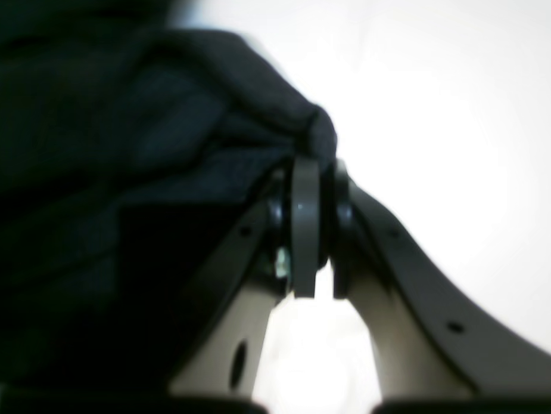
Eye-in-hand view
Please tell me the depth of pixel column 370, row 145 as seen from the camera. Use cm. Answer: The depth is 18.8 centimetres.
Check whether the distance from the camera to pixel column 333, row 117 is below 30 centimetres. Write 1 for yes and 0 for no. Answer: 1
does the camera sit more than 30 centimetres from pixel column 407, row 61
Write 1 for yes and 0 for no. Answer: 0
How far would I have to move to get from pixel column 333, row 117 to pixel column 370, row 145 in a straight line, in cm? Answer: About 2.8 centimetres.
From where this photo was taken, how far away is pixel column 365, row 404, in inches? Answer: I'd say 8.2 inches.
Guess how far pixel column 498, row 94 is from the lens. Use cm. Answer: 19.9 centimetres.
